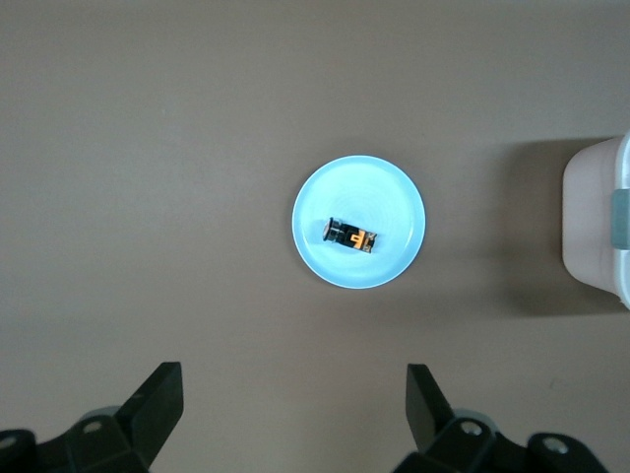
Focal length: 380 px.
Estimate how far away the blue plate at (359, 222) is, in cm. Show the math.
True size ≈ 18.8 cm
Edges: (291, 222), (425, 222)
Size in the image = 425 − 291 = 134 px
Distance = focal length × true size ÷ size in the image = 380 × 18.8 ÷ 134 = 53.3 cm
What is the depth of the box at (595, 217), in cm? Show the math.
True size ≈ 18.4 cm
Edges: (595, 145), (595, 287)
Size in the image = 287 − 145 = 142 px
Distance = focal length × true size ÷ size in the image = 380 × 18.4 ÷ 142 = 49.2 cm
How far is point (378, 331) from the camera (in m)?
0.564
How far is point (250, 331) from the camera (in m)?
0.561
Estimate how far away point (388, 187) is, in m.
0.543
